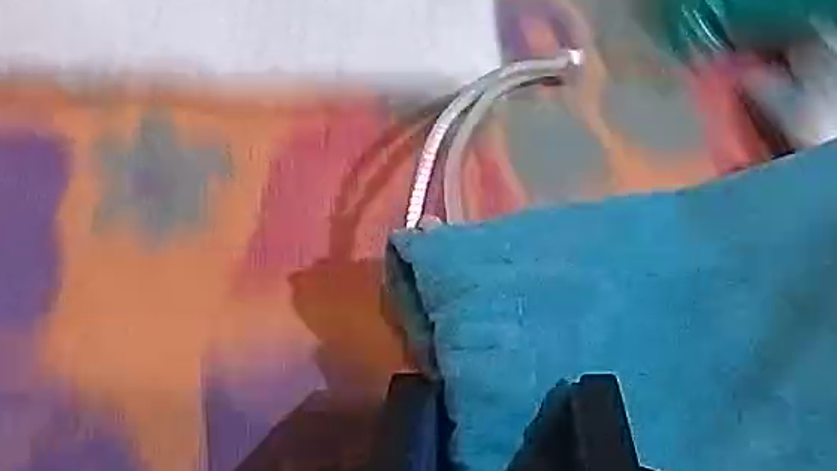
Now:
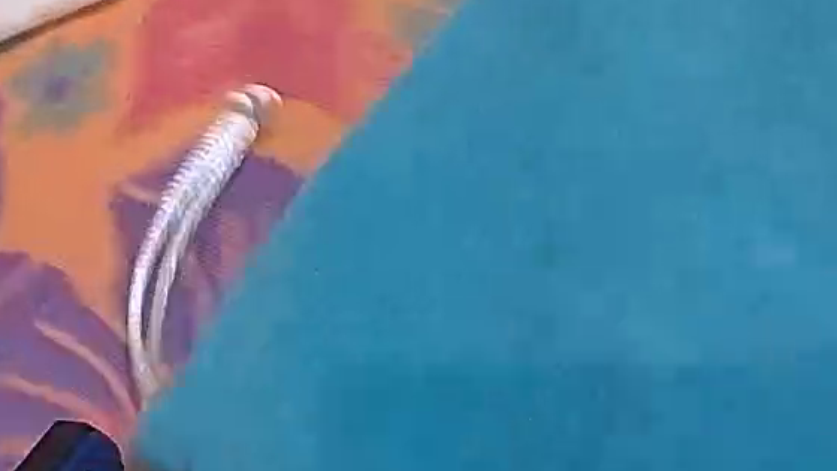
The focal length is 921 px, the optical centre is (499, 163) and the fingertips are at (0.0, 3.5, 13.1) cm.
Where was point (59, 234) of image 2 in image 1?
[126, 385]
